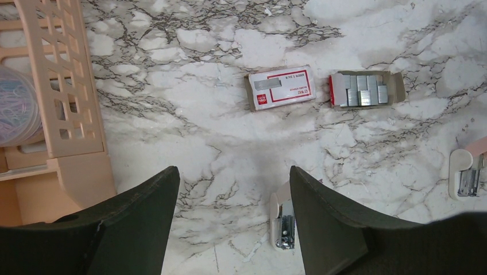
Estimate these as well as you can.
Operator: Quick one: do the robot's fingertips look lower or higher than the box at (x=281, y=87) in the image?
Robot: lower
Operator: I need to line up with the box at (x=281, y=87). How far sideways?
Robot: right 4.5 centimetres
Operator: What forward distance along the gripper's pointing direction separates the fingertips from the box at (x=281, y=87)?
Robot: 12.3 centimetres
